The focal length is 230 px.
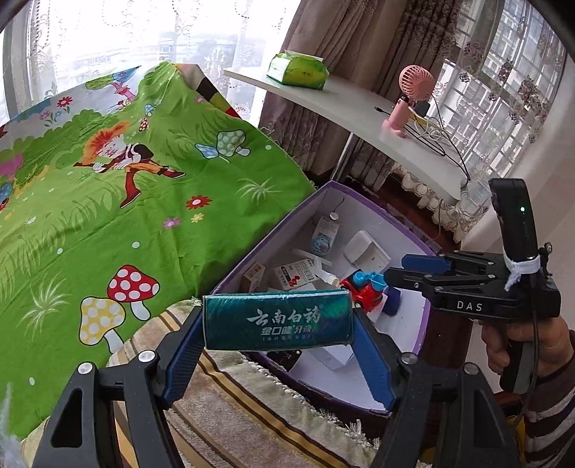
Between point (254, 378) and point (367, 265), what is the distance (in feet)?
1.140

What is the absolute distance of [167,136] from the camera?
34.5cm

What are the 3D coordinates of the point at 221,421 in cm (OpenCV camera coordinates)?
(-3.8, 11.0, 10.2)

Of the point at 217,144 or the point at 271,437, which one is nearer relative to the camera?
the point at 271,437

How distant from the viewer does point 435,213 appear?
138.8 centimetres

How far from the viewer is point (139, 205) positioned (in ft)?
0.926

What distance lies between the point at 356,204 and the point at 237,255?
0.249 meters

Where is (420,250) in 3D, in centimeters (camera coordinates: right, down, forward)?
(24.4, 2.7, 38.0)

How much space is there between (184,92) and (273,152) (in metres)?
0.216

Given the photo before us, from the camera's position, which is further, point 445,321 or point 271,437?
point 445,321

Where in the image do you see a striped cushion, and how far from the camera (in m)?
(243,403), 0.120 m

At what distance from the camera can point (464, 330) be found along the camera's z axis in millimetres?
969

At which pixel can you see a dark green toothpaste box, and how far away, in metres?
(277, 321), 0.097 metres

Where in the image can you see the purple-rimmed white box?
(426,311)

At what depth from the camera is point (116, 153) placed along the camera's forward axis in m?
0.343

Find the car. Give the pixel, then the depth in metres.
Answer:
(364, 291), 0.262 metres

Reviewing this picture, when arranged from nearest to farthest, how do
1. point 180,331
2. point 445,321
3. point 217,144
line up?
1. point 180,331
2. point 217,144
3. point 445,321

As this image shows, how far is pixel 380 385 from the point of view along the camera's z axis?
67 millimetres

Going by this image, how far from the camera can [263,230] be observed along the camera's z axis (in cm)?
30.4

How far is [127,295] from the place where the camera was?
20.2 cm

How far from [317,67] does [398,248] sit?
494 millimetres
